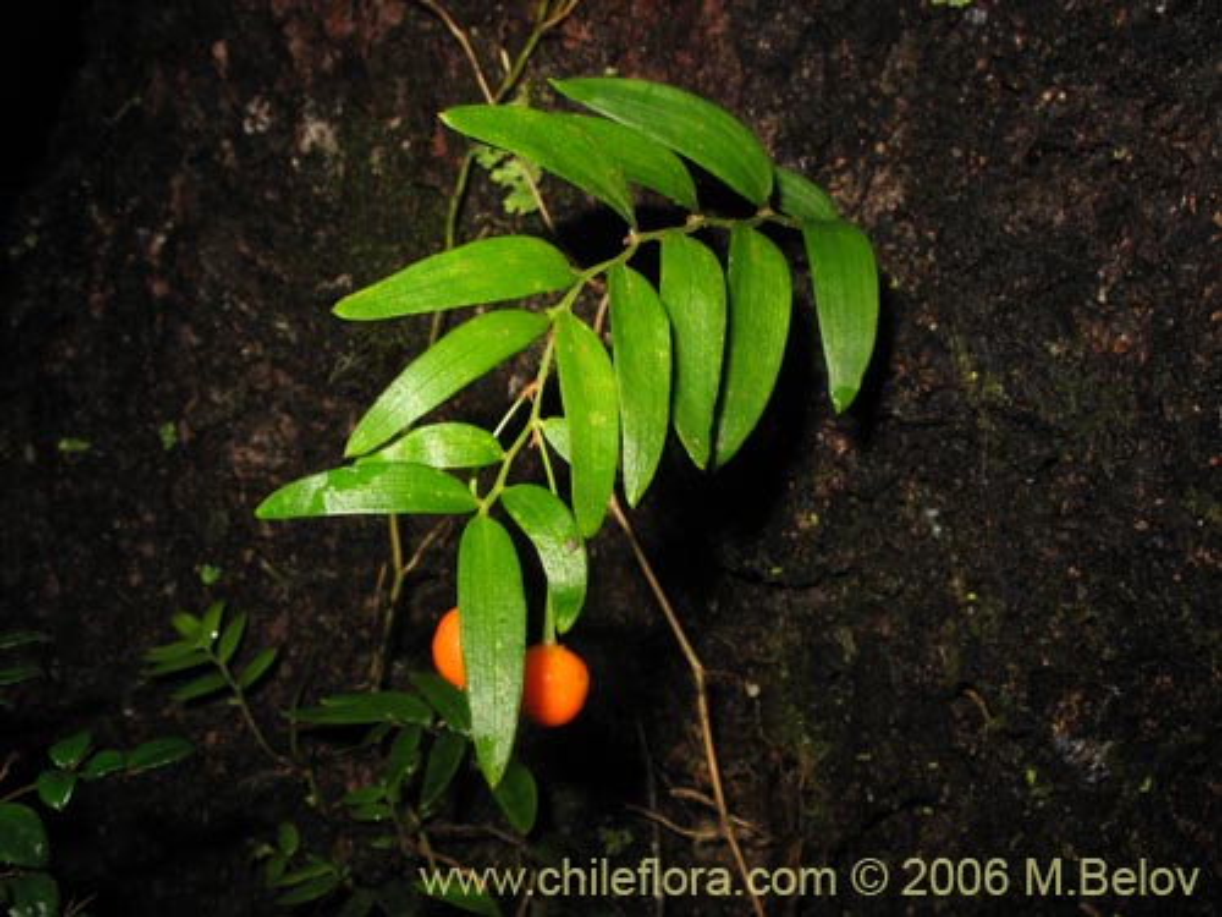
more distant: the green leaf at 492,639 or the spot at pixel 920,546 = the spot at pixel 920,546
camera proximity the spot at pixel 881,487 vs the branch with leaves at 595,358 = the branch with leaves at 595,358
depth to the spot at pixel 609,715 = 390 mm
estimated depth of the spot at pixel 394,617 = 393 mm
